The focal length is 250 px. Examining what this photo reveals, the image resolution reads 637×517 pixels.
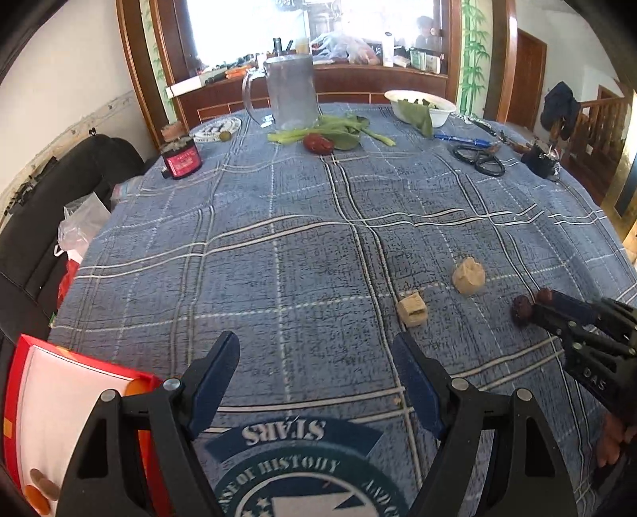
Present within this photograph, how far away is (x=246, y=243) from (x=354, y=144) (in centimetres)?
22.1

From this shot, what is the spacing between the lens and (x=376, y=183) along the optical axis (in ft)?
0.859

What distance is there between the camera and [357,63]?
2.128ft

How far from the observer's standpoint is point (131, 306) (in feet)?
0.599

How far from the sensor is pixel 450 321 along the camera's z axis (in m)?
0.153

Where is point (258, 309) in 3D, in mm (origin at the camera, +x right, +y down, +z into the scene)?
(-42, 29, 174)

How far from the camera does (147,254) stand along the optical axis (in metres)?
0.224

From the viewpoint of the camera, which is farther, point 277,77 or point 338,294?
point 277,77

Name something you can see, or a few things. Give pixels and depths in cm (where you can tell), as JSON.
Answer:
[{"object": "glass mug", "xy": [293, 92]}, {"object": "red-labelled bottle", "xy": [181, 157], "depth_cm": 30.7}, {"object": "red-rimmed white tray", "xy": [24, 358]}, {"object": "beige chunks", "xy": [413, 308], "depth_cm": 14.5}, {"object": "dark date", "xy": [522, 308], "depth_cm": 14.2}]

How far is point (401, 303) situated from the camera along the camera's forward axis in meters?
0.152

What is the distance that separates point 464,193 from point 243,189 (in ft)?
0.868

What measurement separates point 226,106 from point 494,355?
3.793 feet

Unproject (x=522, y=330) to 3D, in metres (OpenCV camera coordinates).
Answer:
(0.166, 0.049, 0.141)

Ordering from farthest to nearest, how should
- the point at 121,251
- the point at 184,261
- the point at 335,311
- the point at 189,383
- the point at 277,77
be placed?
the point at 277,77, the point at 121,251, the point at 184,261, the point at 335,311, the point at 189,383

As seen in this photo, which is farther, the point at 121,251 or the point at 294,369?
the point at 121,251

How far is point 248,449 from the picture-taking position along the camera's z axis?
11.3 centimetres

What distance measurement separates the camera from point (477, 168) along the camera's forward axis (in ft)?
0.939

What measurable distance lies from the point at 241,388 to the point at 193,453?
96 mm
